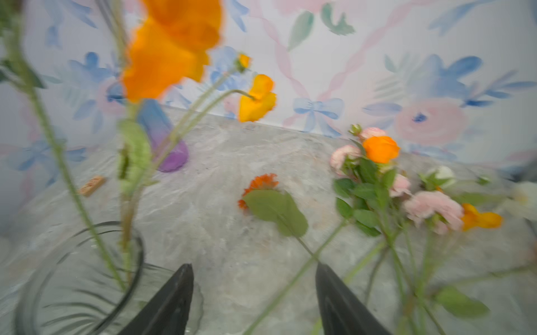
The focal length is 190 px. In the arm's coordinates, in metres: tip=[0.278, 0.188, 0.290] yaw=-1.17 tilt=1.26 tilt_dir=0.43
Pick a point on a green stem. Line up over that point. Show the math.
Green stem: pixel (310, 262)
Spot straight below the gripper: below the picture
Offset right in the picture ≈ 0.081 m
Offset up in the picture ≈ 0.108 m
Picture right, in the arm's axes = (cos(yaw), sin(yaw)) = (cos(-1.17), sin(-1.17)) = (0.390, -0.921)
Picture up, in the arm's axes = (-sin(yaw), cos(yaw)) = (0.921, 0.390)
Move = offset right × picture right + offset up × picture up = 0.081 × (0.390, -0.921) + 0.108 × (0.921, 0.390) = (0.131, -0.032) m
Target = tip + move = (0.278, 0.188) + (0.131, -0.032) = (0.409, 0.156) m
Distance to move = √(0.131² + (-0.032)²) = 0.135 m
Already lined up (within 0.02 m)? 0.135 ≥ 0.02, so no
